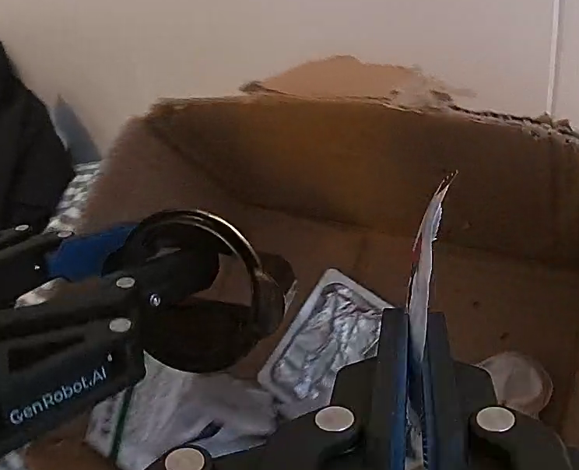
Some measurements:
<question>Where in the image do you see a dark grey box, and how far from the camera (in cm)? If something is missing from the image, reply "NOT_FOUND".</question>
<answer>NOT_FOUND</answer>
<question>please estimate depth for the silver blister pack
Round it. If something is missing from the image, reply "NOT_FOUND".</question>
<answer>29 centimetres</answer>
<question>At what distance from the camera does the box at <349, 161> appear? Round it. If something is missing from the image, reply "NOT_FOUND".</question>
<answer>24 centimetres</answer>
